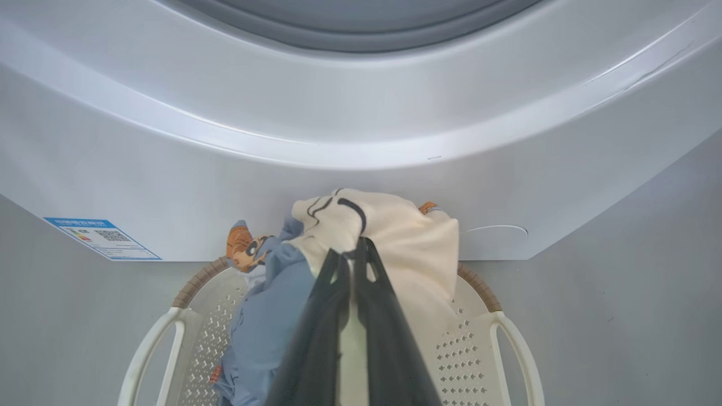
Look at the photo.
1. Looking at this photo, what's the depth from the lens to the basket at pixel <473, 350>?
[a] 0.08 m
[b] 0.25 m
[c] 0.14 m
b
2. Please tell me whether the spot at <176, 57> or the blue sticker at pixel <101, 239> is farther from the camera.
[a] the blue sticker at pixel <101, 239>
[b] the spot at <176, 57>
a
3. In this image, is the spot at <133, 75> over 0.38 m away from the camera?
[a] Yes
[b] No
b
